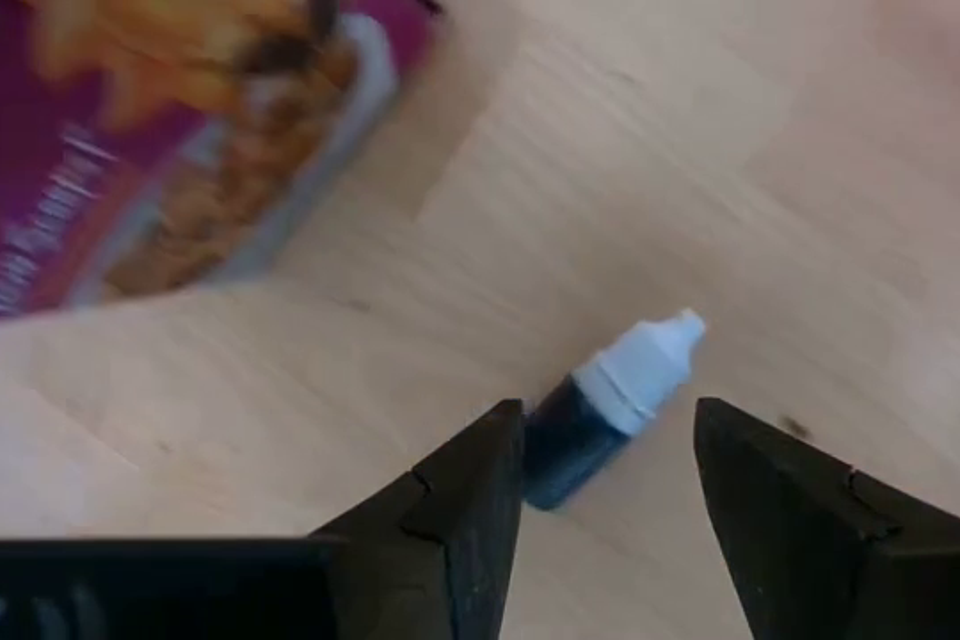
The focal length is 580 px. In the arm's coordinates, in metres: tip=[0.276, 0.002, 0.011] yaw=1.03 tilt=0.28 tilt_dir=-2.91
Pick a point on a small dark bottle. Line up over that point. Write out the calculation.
Small dark bottle: pixel (592, 413)
Spot straight below the gripper: (612, 408)
Error right in the image ≈ -0.004 m
Error up in the image ≈ -0.001 m
Image right, in the arm's axes = (cos(yaw), sin(yaw)) = (cos(1.03), sin(1.03)) = (0.515, 0.857)
Image up, in the arm's axes = (-sin(yaw), cos(yaw)) = (-0.857, 0.515)
Move = error right × image right + error up × image up = -0.004 × (0.515, 0.857) + (-0.001) × (-0.857, 0.515) = (-0.001, -0.004) m
Goal = tip + move = (0.276, 0.002) + (-0.001, -0.004) = (0.275, -0.002) m
Length of the move = √((-0.001)² + (-0.004)²) = 0.004 m
Lined up before the move (within 0.02 m)? 0.004 < 0.02, so yes
